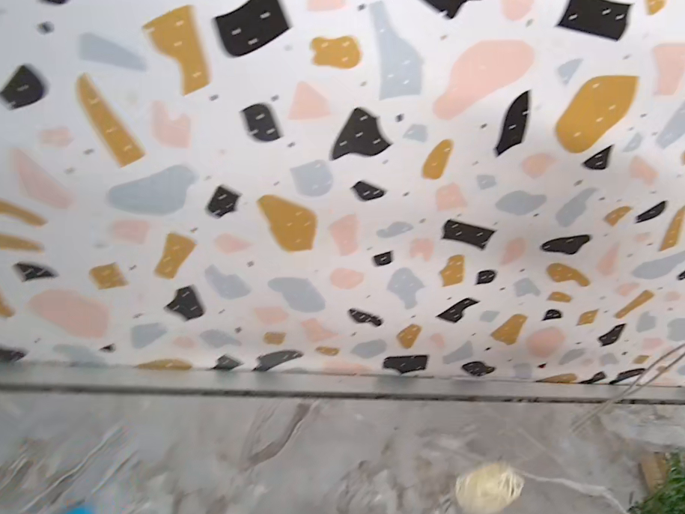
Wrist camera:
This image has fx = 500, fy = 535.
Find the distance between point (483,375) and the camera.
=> 60.7 centimeters
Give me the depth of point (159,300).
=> 44.9 centimeters
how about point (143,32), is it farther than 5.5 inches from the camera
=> yes
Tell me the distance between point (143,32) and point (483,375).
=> 48.2 centimeters
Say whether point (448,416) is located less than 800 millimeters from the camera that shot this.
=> yes
